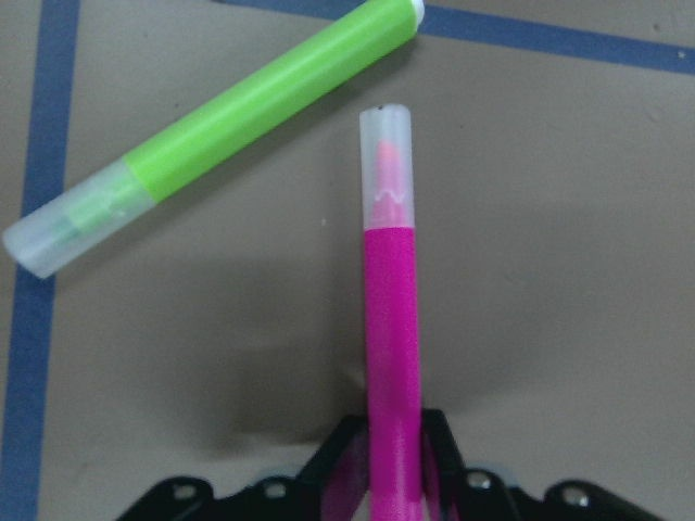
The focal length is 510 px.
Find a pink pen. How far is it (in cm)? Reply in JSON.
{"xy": [394, 404], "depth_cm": 14.0}
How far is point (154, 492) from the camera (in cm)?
10.7
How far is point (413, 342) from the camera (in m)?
0.144
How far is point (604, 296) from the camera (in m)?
0.168
